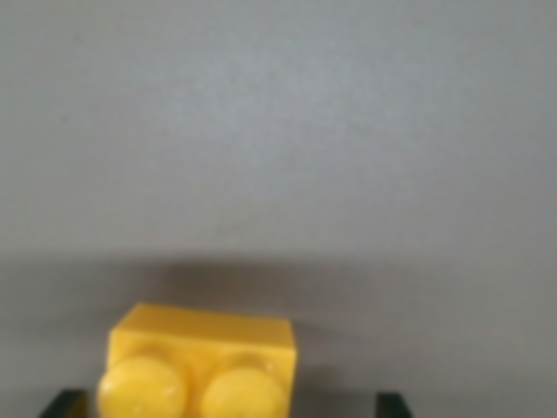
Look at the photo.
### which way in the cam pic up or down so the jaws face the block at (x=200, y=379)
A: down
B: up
B

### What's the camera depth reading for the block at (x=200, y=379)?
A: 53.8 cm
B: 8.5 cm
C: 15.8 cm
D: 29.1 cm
C

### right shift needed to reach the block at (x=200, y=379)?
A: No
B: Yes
A

